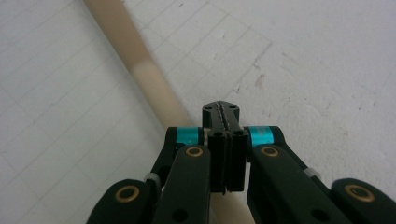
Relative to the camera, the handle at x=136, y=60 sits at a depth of 13.6 centimetres.
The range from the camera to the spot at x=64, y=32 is 14.4 centimetres.
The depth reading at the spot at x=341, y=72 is 13.7 centimetres.
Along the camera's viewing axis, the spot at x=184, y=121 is 12.0 centimetres out.
